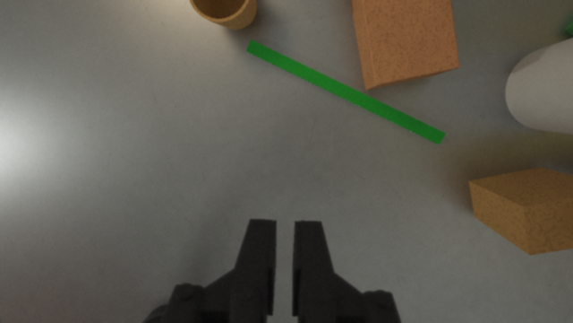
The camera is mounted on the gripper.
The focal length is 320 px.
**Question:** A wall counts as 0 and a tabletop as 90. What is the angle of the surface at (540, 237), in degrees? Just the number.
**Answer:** 90

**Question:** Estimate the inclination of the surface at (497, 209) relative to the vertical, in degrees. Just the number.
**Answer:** 0

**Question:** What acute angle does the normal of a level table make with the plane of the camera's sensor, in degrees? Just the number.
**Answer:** 79

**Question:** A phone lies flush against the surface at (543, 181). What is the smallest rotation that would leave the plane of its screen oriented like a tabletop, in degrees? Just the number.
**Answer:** 90

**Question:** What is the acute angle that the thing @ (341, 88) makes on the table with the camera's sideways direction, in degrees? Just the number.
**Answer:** 26

